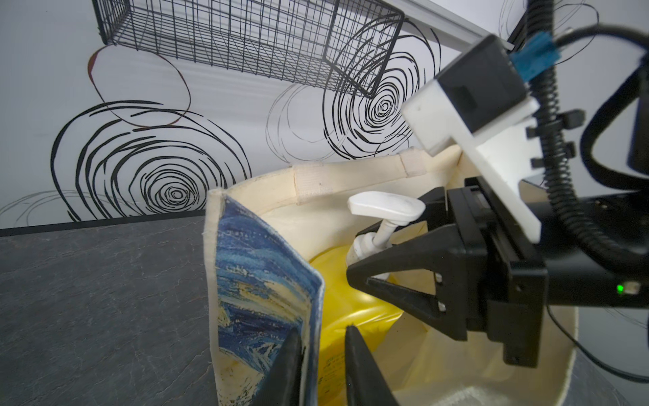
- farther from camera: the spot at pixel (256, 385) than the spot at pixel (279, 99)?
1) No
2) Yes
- 1
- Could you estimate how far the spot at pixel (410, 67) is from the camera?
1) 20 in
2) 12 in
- 1
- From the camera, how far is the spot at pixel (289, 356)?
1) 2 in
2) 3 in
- 2
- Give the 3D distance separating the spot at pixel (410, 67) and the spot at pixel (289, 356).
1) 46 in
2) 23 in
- 2
